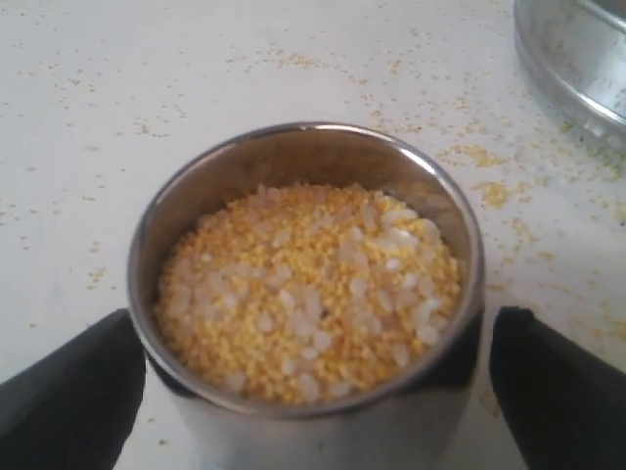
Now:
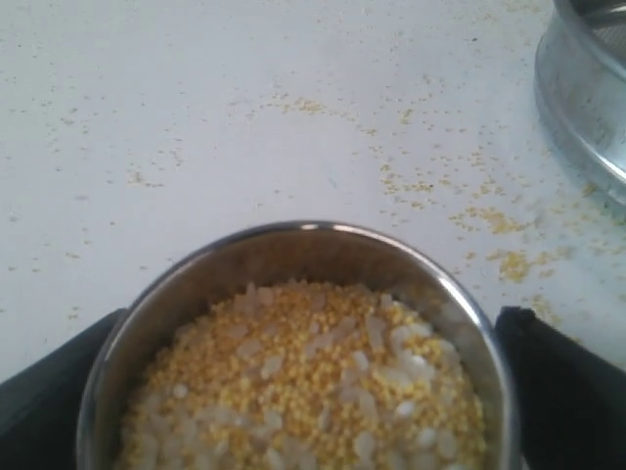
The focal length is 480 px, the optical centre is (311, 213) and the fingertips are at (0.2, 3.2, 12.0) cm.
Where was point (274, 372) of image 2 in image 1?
[284, 242]
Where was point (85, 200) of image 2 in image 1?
[96, 150]
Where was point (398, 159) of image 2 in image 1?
[388, 105]
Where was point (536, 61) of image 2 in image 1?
[515, 9]
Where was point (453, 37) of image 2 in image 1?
out of view
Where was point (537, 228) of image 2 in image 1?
[517, 161]
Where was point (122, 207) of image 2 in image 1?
[131, 155]
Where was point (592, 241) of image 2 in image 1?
[567, 171]
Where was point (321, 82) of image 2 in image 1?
[314, 38]
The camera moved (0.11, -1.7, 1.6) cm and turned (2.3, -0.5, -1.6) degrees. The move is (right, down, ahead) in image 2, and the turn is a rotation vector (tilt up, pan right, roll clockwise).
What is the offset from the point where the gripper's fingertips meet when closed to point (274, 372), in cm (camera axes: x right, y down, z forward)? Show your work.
Match in image 1: (284, 242)
Lens distortion: small
Without the rotation = (284, 242) rotated by (-2.3, 0.5, 1.6) degrees = (287, 261)
Disparity in y = 261 - 372 = -111 px
Pixels from centre = 261 - 213 = 48 px
Depth = (focal length * move down - pixels from centre * move ahead) / disparity = (480 * (-1.7) - 48 * 1.6) / (-111) = (-816 - 76.8) / (-111) = -892.8 / (-111) = 8.0 cm
Right of the camera = (x - centre x) * depth / focal length = (274 - 311) * 8.0 / 480 = -0.6 cm
Down from the camera = (y - centre y) * depth / focal length = (372 - 213) * 8.0 / 480 = 2.6 cm
Offset = (right, down, depth) - fingertips = (-0.6, 2.6, 8.0) - (0.2, 3.2, 12.0) = (-0.8, -0.6, -4.0) cm
Between the fingers? no
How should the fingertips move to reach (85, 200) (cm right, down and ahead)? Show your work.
Match in image 1: (96, 150)
Lens distortion: small
Without the rotation = (96, 150) rotated by (-2.3, 0.5, 1.6) degrees = (104, 164)
Disparity in y = 164 - 200 = -36 px
Pixels from centre = 164 - 213 = -49 px
Depth = (focal length * move down - pixels from centre * move ahead) / disparity = (480 * (-1.7) - (-49) * 1.6) / (-36) = (-816 - (-78.4)) / (-36) = -737.6 / (-36) = 20.5 cm
Right of the camera = (x - centre x) * depth / focal length = (85 - 311) * 20.5 / 480 = -9.7 cm
Down from the camera = (y - centre y) * depth / focal length = (200 - 213) * 20.5 / 480 = -0.6 cm
Offset = (right, down, depth) - fingertips = (-9.7, -0.6, 20.5) - (0.2, 3.2, 12.0) = (-9.9, -3.8, 8.5) cm
Between the fingers? no
